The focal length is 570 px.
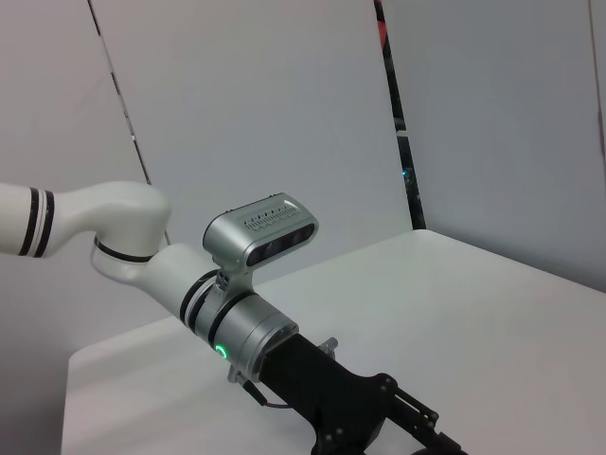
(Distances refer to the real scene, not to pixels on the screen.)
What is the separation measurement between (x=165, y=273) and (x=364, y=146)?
1.655 feet

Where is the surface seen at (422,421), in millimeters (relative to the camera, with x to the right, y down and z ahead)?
(82, 140, 420)

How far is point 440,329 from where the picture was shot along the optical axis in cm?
65.1

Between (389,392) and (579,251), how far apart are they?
0.377 m

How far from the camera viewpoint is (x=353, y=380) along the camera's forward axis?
1.409 feet

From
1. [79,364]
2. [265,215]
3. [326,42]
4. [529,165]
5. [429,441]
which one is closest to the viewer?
[429,441]

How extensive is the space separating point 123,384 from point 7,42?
1.456ft

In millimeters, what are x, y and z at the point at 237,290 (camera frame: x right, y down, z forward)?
(-60, 51, 474)

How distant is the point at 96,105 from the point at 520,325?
0.593 metres

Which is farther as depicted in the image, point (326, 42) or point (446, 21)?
point (326, 42)

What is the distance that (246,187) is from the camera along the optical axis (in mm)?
869

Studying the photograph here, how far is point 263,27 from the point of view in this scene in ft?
2.691

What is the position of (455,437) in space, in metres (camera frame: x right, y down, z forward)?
(0.121, 0.172, 0.477)

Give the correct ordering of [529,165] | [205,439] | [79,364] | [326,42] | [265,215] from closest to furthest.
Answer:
1. [265,215]
2. [205,439]
3. [529,165]
4. [79,364]
5. [326,42]

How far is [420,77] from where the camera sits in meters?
0.861

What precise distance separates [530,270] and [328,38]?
44.0 cm

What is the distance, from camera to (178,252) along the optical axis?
0.515 meters

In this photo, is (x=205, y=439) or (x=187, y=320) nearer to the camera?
(x=187, y=320)

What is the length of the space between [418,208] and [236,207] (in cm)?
33.4

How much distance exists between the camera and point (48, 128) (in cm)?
75.3

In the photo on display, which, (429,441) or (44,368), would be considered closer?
(429,441)

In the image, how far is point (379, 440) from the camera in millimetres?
496

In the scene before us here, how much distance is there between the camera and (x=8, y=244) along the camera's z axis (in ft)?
1.502
